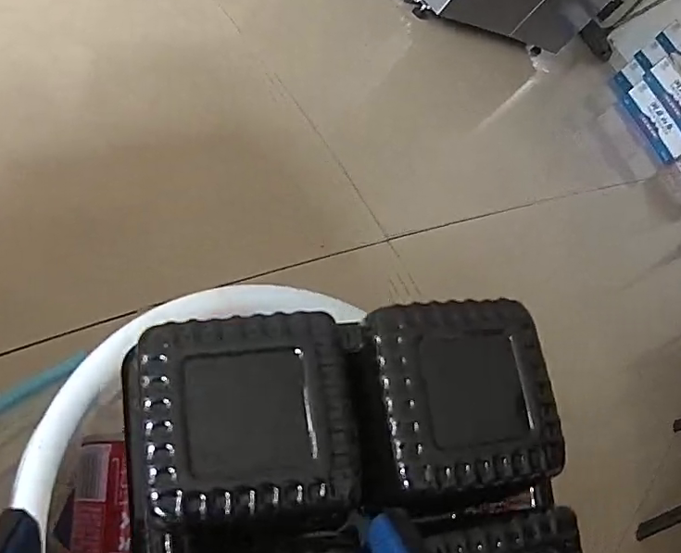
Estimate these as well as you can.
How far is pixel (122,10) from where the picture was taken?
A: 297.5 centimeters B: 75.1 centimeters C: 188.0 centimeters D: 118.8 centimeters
B
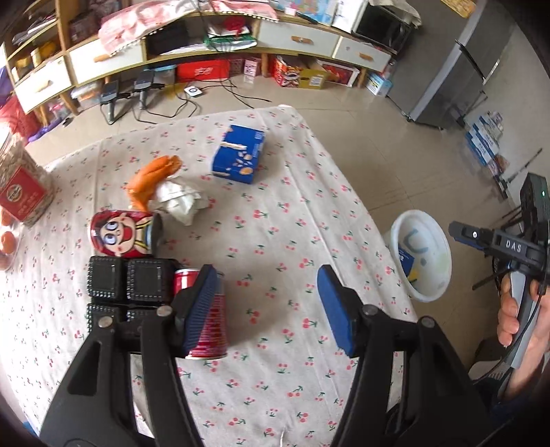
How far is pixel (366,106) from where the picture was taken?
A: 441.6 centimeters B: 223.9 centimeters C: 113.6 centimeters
C
